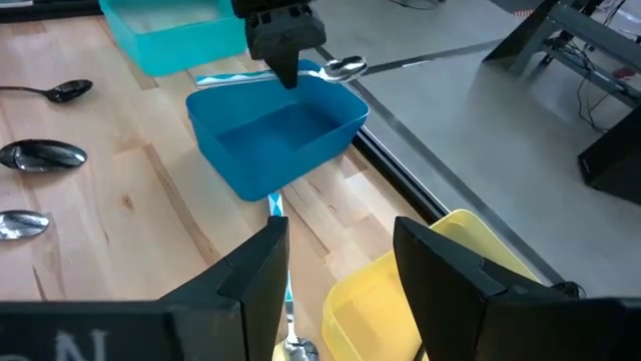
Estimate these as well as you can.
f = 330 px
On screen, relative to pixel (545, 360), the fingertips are higher.
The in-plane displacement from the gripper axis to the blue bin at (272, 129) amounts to 7.2 cm to the left and 3.7 cm down.
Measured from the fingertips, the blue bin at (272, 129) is 33.9 cm away.
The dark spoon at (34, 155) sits 36.6 cm from the gripper's fingertips.
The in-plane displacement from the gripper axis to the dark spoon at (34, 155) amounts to 29.6 cm to the left and 3.7 cm down.
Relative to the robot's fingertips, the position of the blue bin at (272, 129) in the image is higher.
